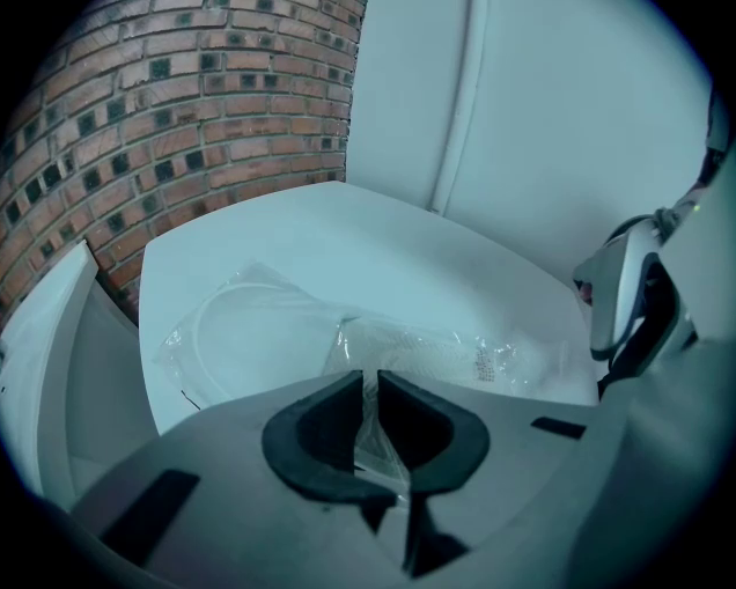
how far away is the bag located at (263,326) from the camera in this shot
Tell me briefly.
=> It's about 14.3 cm away.
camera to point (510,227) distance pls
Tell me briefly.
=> It's about 37.8 cm away.
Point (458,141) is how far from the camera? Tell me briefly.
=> It's 33.0 cm away.
